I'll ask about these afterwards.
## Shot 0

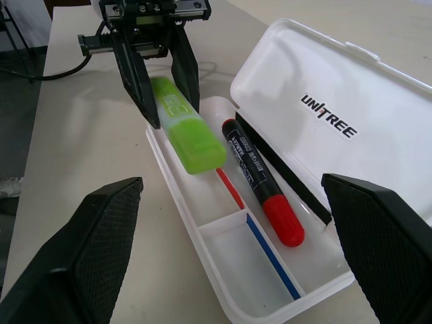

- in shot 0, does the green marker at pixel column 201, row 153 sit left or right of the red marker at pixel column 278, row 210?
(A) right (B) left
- B
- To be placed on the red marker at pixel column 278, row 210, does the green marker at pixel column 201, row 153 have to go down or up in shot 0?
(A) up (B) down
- B
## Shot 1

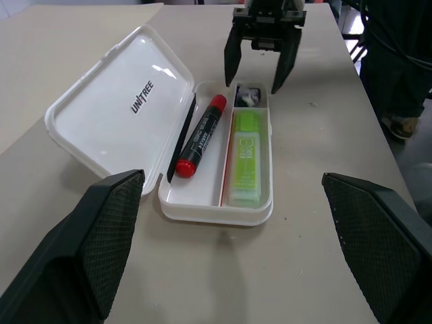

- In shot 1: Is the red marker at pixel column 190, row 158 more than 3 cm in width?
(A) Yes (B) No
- B
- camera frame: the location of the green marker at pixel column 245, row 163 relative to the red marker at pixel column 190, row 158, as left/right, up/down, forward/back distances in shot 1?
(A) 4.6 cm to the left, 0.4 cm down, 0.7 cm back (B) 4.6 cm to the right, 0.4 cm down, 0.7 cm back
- B
